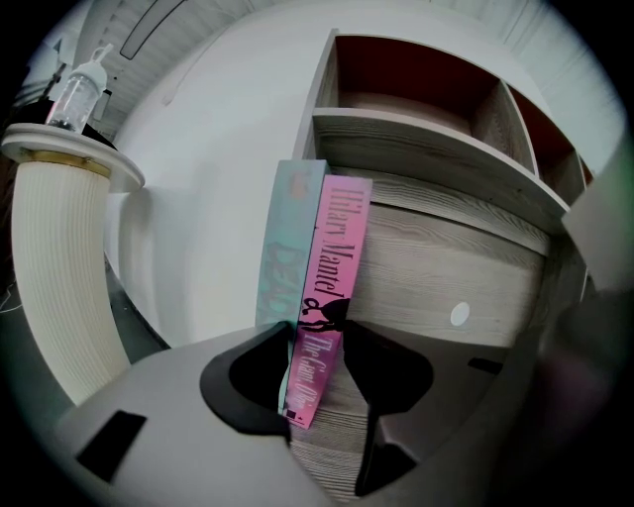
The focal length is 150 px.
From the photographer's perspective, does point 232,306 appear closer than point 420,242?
No

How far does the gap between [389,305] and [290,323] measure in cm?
20.9

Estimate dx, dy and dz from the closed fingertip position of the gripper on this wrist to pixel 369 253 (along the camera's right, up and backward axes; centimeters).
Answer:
(8.2, 4.9, -13.4)

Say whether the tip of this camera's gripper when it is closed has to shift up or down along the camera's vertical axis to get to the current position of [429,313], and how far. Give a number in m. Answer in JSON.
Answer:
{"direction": "down", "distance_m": 0.060}

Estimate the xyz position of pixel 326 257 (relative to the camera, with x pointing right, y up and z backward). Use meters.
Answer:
(0.007, -0.004, -0.095)

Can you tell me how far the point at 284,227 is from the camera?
100 millimetres

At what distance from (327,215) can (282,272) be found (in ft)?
0.160

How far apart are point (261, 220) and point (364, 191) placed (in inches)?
9.74

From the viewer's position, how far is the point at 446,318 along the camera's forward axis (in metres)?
0.216

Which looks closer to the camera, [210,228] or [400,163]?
[400,163]

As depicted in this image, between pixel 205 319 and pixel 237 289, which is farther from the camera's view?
pixel 205 319

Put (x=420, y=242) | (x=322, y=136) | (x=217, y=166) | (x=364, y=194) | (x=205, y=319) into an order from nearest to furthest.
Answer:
(x=364, y=194) < (x=322, y=136) < (x=420, y=242) < (x=217, y=166) < (x=205, y=319)

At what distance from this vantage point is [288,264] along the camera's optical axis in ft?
0.327

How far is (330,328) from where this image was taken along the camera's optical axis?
3.68 inches

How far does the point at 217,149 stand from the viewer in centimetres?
31.3

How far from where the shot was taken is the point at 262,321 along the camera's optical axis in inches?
4.13

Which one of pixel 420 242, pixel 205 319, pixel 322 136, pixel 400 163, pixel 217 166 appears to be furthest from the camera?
pixel 205 319

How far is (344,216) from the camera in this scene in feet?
0.306

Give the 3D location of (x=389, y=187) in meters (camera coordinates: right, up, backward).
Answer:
(0.121, 0.104, -0.218)

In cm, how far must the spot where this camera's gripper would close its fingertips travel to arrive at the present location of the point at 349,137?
19.8

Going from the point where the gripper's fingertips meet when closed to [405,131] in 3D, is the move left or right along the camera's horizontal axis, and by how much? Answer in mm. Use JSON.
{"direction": "right", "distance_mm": 84}

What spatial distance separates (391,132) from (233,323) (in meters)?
0.465

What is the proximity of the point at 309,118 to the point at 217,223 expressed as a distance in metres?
0.308

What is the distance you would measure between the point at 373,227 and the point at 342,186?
167 millimetres

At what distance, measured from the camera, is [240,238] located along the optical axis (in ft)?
1.000

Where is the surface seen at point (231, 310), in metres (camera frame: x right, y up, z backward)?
(-0.205, -0.144, -0.323)

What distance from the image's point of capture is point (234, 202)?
0.998 feet
